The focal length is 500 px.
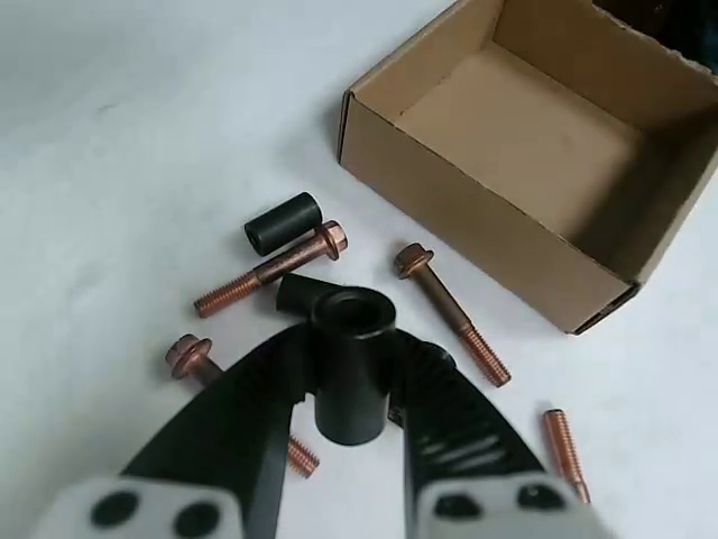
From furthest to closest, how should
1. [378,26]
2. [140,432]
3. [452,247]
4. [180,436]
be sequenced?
[378,26] → [452,247] → [140,432] → [180,436]

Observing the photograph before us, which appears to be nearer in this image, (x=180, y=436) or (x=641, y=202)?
(x=180, y=436)

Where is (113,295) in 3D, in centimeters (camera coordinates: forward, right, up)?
(22.2, -11.1, -1.1)

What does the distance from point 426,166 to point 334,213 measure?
0.054 meters

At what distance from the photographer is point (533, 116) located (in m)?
0.316

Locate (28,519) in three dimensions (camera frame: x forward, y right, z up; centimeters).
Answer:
(18.0, -12.2, -9.0)

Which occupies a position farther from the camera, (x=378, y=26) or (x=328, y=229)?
(x=378, y=26)

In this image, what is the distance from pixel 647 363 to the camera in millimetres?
241

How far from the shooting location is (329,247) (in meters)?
0.240

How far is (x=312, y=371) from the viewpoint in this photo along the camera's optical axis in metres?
0.128

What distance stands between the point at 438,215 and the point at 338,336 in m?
0.144

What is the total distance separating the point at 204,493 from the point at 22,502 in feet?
0.505

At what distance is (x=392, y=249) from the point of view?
0.828 feet

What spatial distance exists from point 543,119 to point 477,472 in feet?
0.920

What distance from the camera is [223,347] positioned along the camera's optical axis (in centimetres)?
21.8

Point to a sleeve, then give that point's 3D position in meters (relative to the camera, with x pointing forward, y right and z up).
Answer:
(348, 393), at (0.126, -0.005, -0.031)

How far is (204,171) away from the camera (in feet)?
0.855

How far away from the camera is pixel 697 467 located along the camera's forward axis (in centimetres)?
22.0
